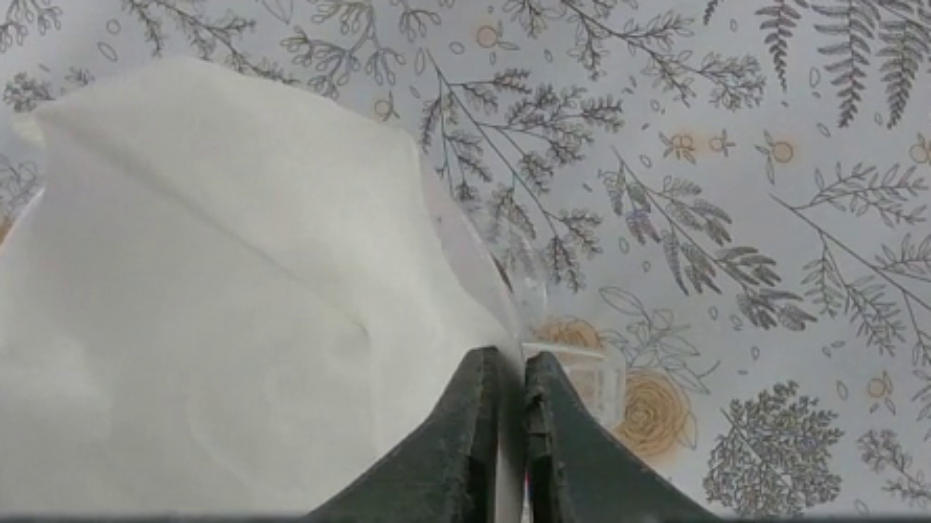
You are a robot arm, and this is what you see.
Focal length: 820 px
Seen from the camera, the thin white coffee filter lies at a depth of 14.1 cm.
